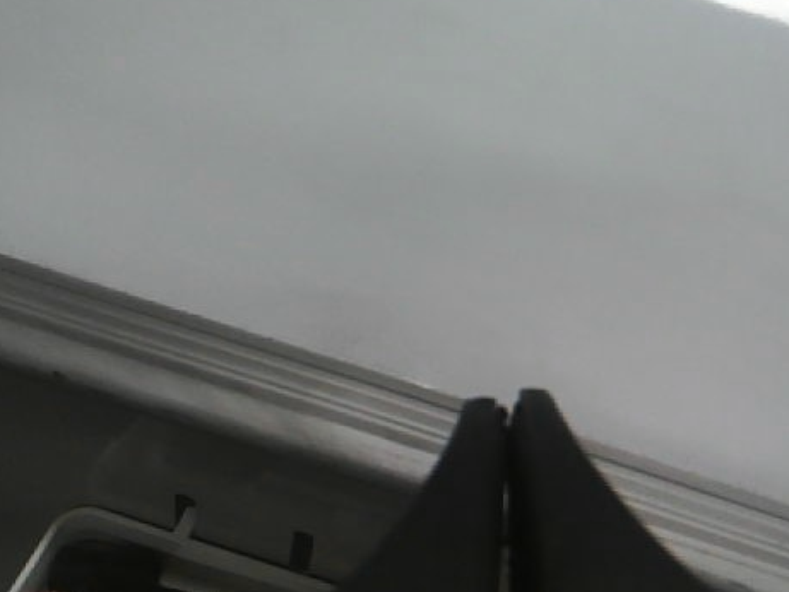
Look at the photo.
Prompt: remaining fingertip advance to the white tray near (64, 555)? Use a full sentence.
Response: The remaining forward travel before the fingers are even with the white tray near (64, 555) is 0.125 metres.

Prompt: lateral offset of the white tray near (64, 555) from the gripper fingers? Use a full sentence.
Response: Centering the tool tip on the white tray near (64, 555) calls for a sideways translation of 0.146 metres to the left.

